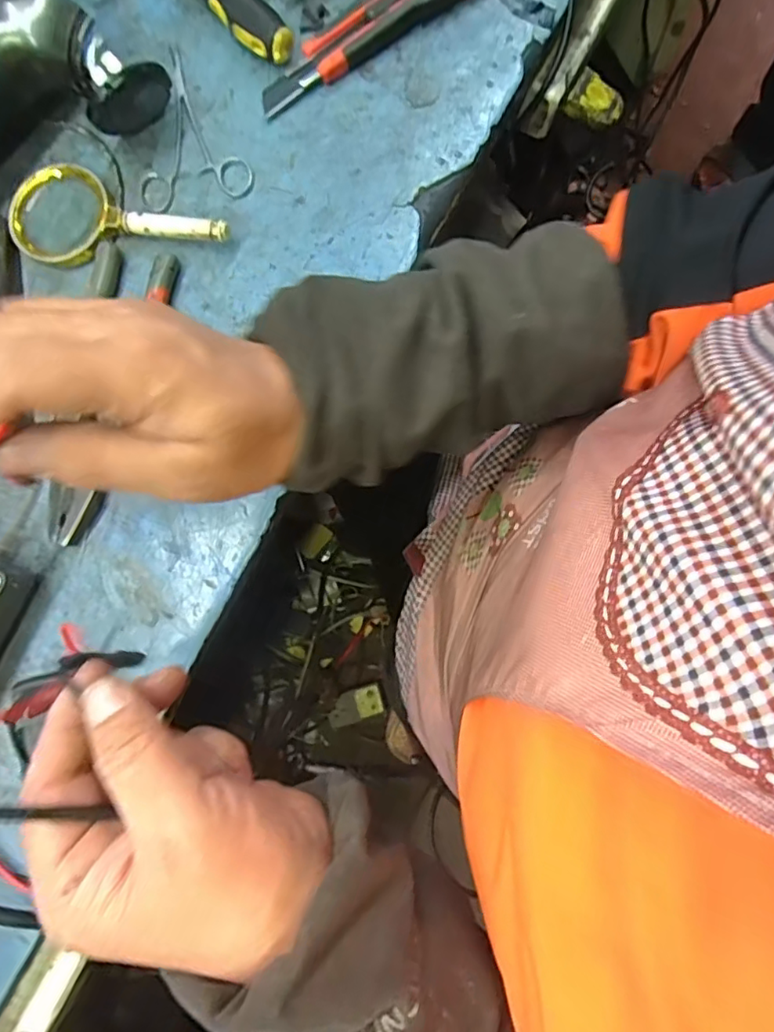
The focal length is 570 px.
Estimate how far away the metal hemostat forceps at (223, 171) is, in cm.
39.2
